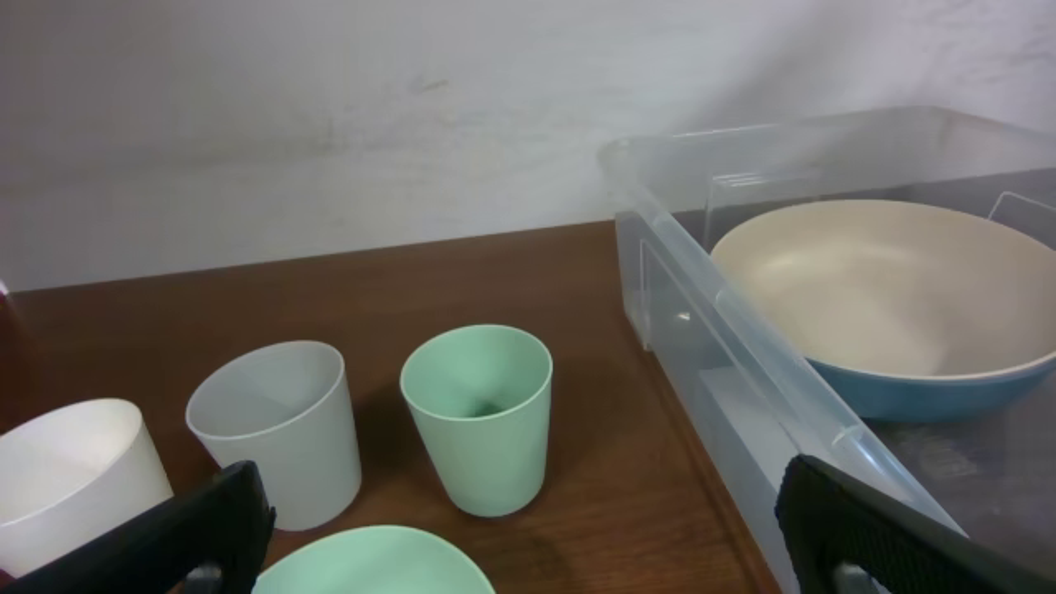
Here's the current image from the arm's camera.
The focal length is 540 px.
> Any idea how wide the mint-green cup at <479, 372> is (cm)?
6.5 centimeters
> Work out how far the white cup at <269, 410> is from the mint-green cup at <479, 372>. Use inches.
4.9 inches
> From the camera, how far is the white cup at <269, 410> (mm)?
311 millimeters
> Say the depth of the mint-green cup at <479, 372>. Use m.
0.315 meters
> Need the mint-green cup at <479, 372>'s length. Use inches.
4.0 inches
